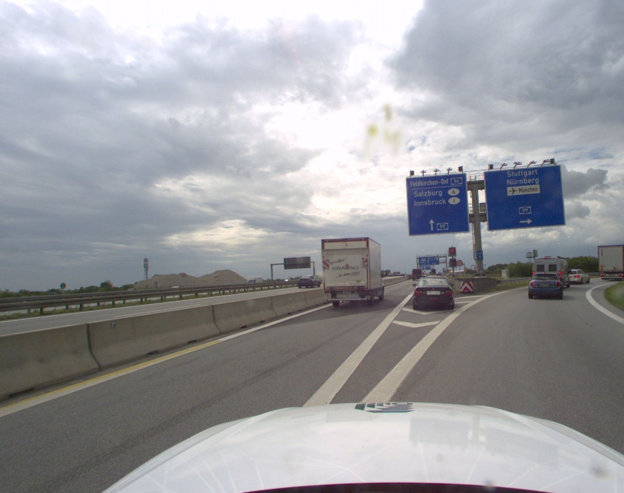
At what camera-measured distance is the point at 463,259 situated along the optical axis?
37.7m

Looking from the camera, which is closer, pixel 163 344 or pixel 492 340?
pixel 492 340

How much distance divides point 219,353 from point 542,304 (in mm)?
13901

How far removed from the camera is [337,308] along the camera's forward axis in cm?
1578

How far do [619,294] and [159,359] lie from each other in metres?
21.8

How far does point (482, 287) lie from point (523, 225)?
34.9ft

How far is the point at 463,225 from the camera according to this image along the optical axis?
103 ft

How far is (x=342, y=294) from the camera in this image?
15.4m

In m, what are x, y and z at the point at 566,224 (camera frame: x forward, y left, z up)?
(28.55, -23.11, 2.15)

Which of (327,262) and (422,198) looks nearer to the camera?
(327,262)

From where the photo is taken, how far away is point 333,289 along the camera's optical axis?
15282mm

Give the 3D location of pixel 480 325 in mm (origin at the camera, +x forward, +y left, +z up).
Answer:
(8983, -4679, -2151)

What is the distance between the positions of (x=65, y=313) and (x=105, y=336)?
16241mm

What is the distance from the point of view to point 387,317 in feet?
38.4

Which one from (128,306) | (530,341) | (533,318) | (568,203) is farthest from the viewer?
(568,203)

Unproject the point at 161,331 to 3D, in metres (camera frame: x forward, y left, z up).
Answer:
(8.35, 3.15, -1.83)

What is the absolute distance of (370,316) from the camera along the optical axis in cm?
1232

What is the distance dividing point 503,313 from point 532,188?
24.2 metres

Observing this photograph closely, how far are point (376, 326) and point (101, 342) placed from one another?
20.8 ft

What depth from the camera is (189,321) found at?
9178 mm

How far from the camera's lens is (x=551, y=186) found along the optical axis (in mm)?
29259

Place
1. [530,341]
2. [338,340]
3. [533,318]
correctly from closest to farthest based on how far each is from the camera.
[530,341] < [338,340] < [533,318]

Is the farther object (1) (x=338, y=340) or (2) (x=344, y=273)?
(2) (x=344, y=273)
